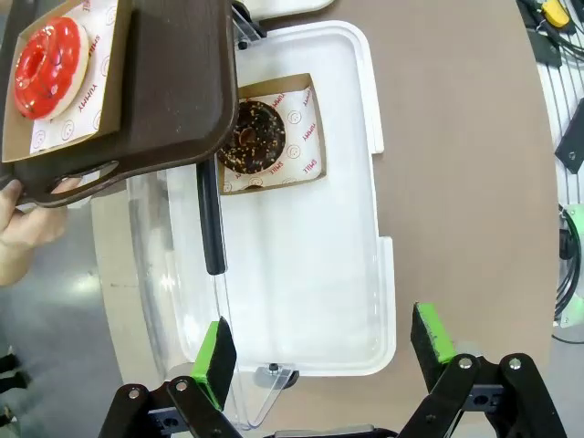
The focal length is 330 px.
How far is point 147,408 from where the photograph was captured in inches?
3.41

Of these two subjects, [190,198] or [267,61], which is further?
[190,198]

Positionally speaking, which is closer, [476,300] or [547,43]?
[476,300]

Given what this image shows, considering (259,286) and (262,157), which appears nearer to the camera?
(262,157)

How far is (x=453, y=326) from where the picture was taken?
39.4 centimetres

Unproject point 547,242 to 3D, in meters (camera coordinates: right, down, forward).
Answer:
(0.350, 0.026, 0.356)

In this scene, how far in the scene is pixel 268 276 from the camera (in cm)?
43.1

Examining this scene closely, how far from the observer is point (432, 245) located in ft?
1.286

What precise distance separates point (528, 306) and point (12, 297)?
3.035 m

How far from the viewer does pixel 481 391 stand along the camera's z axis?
0.085 m

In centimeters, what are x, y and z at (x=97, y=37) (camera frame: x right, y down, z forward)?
(-15.5, -14.8, 20.3)

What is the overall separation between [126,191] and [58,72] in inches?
11.84

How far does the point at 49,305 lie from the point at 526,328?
2.463m

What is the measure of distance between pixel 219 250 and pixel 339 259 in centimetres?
20.8

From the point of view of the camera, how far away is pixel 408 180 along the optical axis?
1.286 feet

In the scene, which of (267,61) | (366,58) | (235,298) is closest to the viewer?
(366,58)

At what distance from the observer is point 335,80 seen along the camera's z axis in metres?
0.391

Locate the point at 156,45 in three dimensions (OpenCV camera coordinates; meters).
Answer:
(-0.102, -0.135, 0.212)

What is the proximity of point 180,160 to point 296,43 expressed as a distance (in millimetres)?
276

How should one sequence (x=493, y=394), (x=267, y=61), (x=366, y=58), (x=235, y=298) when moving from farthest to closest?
1. (x=235, y=298)
2. (x=267, y=61)
3. (x=366, y=58)
4. (x=493, y=394)

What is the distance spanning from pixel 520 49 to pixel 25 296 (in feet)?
9.439

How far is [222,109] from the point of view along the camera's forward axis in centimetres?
20.3

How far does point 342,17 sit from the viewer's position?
1.276 feet
